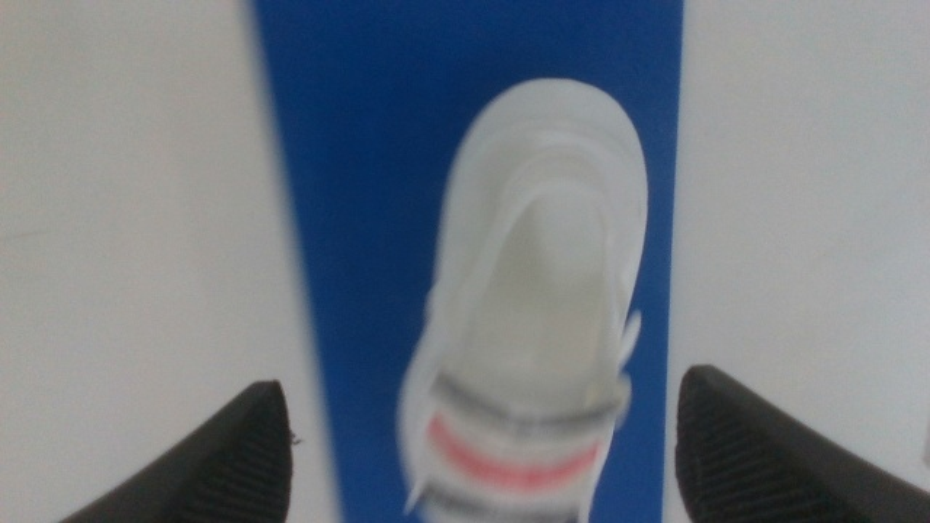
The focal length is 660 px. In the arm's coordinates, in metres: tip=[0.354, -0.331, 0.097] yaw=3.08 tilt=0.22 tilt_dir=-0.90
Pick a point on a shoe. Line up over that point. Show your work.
Shoe: pixel (515, 392)
Where the gripper would land: (519, 315)
Gap right in the picture ≈ -0.002 m
Gap up in the picture ≈ -0.022 m
Picture right, in the arm's axes = (cos(yaw), sin(yaw)) = (cos(3.08), sin(3.08)) = (-0.998, 0.062)
Picture up, in the arm's axes = (-sin(yaw), cos(yaw)) = (-0.062, -0.998)
Move = gap right × picture right + gap up × picture up = -0.002 × (-0.998, 0.062) + (-0.022) × (-0.062, -0.998) = (0.003, 0.022) m
Target = tip + move = (0.354, -0.331) + (0.003, 0.022) = (0.357, -0.309) m
Length of the move = √(0.003² + 0.022²) = 0.022 m
Lined up before the move (within 0.02 m)? 0.022 ≥ 0.02, so no
